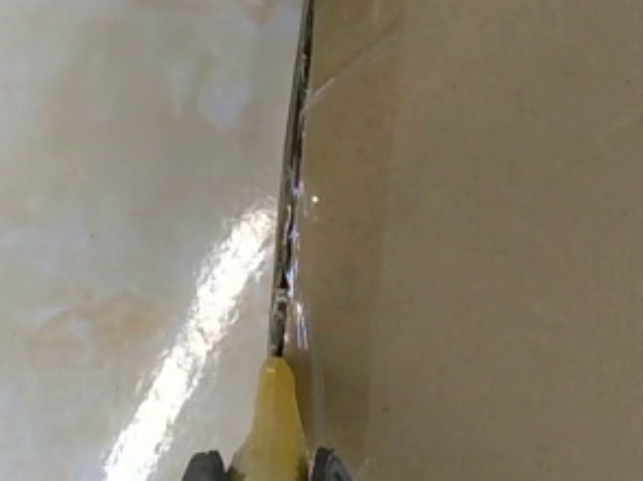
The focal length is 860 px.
straight-line distance the spot at pixel (x=368, y=381) to the spot at pixel (x=425, y=121) (millimetres) = 58
the spot at pixel (x=235, y=256) behind the spot at pixel (x=449, y=468) (depth) (millimetres) = 51
sensor-to-spot at pixel (x=425, y=121) distance (millimetres) = 189
closest to lens, the spot at pixel (x=200, y=372) or the spot at pixel (x=484, y=49) = spot at pixel (x=484, y=49)
